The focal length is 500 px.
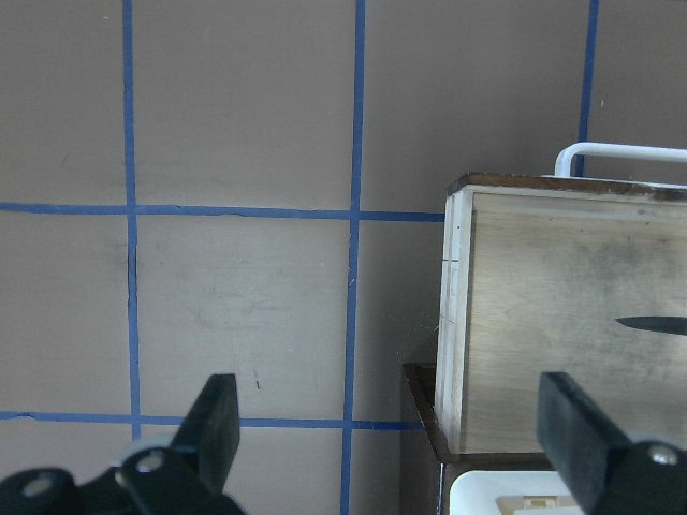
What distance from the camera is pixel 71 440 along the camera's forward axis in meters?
0.564

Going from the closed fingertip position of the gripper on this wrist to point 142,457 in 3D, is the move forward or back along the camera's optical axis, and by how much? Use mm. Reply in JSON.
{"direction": "back", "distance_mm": 62}

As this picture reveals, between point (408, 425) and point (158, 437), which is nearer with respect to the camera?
point (408, 425)

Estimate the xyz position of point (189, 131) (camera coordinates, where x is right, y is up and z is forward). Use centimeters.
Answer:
(-17.1, 13.1, 52.7)

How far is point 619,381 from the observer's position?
0.433 m

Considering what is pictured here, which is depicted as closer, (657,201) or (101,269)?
(657,201)

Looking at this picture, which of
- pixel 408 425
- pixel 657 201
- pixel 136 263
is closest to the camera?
pixel 657 201

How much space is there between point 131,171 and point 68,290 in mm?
148

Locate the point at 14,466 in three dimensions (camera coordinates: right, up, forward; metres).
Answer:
(-0.383, -0.239, 0.566)

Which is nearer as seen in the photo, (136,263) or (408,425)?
(408,425)

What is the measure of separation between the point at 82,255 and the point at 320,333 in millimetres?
270

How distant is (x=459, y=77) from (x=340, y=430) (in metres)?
0.406

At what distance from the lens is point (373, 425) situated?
566 mm

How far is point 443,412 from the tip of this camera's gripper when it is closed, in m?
0.271

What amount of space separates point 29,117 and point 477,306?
492mm

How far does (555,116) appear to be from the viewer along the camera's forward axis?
53.1cm

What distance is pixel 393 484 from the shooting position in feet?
1.883

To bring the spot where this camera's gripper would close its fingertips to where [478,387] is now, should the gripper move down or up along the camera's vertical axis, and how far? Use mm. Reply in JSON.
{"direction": "down", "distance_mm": 75}

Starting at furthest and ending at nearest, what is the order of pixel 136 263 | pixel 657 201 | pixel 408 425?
1. pixel 136 263
2. pixel 408 425
3. pixel 657 201

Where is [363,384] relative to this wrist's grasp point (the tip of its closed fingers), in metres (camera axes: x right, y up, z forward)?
(0.001, -0.105, 0.402)

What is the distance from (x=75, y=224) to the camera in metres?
0.536

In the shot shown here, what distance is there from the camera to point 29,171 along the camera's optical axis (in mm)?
529

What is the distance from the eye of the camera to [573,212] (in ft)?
1.430

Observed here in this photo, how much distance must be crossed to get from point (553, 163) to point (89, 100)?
0.493 metres

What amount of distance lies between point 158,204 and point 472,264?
0.333 m

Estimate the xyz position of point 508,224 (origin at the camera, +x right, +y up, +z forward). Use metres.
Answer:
(0.136, 0.027, 0.435)

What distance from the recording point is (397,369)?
559 millimetres
